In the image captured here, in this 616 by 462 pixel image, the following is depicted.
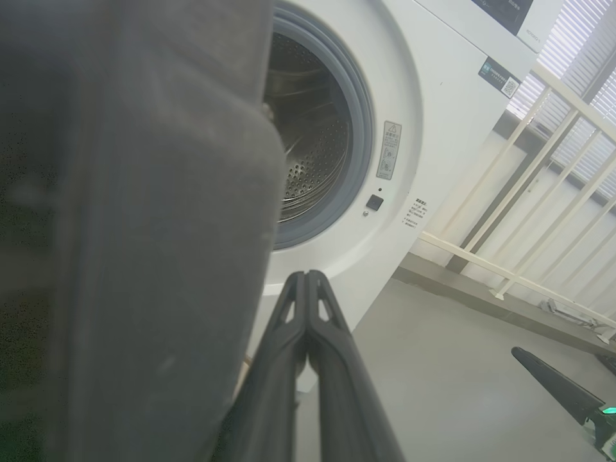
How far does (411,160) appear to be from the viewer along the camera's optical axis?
1.493 ft

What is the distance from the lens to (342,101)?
420 mm

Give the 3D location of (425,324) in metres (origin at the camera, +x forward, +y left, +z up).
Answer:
(1.160, -0.430, -0.342)

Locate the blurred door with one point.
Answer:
(128, 256)

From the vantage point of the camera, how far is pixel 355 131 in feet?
1.428

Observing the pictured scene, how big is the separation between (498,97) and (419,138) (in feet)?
0.383

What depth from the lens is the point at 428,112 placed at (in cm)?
41.6

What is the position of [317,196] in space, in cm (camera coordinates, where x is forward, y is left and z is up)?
(49.3, -1.4, 5.5)

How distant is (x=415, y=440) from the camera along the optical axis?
711mm

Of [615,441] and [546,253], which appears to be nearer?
[615,441]

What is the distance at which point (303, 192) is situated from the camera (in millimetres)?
499

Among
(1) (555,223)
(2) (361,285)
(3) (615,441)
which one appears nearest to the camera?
(3) (615,441)

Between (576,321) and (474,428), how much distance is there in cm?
122.9

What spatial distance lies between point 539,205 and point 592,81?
48.8 cm

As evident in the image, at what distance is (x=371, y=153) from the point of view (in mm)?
454

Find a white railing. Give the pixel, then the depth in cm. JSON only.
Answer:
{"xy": [558, 192], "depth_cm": 126.9}

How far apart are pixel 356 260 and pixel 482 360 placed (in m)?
0.905

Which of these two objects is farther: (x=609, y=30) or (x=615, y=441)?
(x=609, y=30)

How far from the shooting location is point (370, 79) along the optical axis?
1.315 feet
